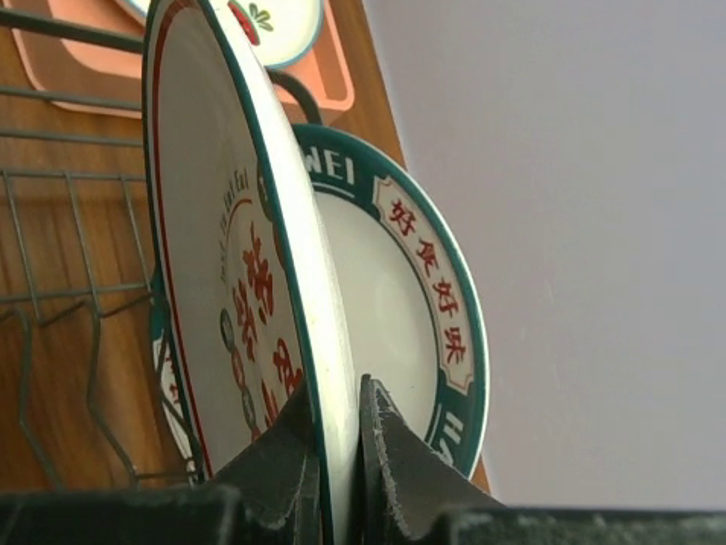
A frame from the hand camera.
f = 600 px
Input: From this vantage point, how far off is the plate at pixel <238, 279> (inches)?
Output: 7.4 in
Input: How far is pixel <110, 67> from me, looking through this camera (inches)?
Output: 12.9 in
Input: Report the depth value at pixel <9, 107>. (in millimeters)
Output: 317 mm
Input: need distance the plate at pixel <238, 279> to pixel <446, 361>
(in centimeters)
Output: 8.9 cm
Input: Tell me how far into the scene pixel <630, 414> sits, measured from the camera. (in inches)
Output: 18.3 in
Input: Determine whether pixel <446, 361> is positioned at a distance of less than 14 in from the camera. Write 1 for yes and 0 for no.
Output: 1
